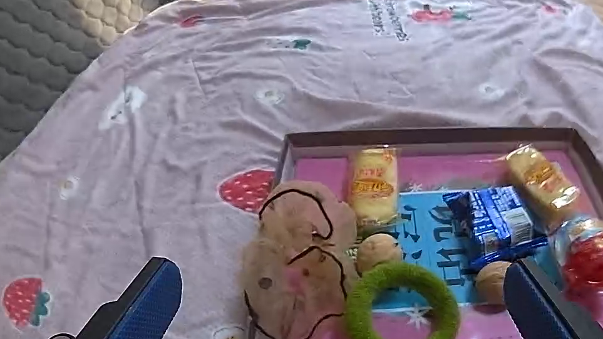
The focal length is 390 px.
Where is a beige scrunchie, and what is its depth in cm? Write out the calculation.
Position in the image: (293, 265)
Edge pixels: (248, 245), (351, 284)
Apparent size = √((351 - 248)² + (284 - 245)²) = 110 px
Physical size ≈ 7.3 cm
Distance = focal length · physical size / apparent size = 390 · 7.3 / 110 = 25.9 cm
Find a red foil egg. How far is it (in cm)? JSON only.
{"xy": [590, 262], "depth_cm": 22.5}
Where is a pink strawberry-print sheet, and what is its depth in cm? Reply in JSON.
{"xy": [352, 58], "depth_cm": 52.5}
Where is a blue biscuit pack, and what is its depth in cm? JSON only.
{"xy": [496, 221], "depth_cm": 28.6}
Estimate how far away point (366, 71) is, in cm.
49.7
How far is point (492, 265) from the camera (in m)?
0.26
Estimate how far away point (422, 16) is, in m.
0.64
